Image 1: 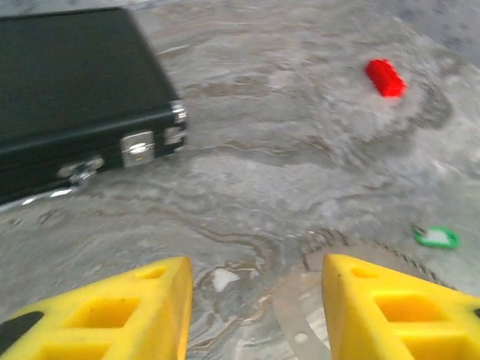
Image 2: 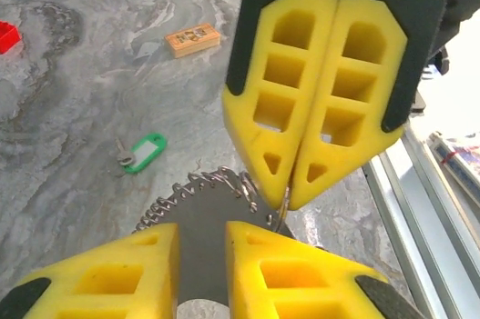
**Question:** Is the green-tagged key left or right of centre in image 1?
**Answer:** right

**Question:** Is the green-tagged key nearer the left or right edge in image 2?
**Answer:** left

